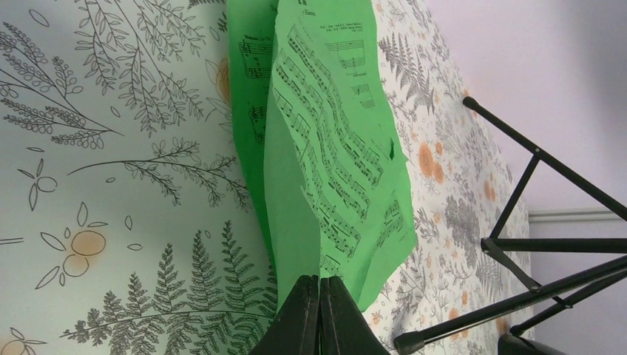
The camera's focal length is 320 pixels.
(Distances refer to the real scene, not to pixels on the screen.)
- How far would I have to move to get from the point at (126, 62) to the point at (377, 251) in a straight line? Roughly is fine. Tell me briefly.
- roughly 24 cm
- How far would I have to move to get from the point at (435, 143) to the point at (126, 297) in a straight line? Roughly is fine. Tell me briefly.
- roughly 42 cm
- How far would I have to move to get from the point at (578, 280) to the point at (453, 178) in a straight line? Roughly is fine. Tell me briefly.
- roughly 20 cm
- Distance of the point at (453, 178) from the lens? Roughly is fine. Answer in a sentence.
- It's 49 cm away.
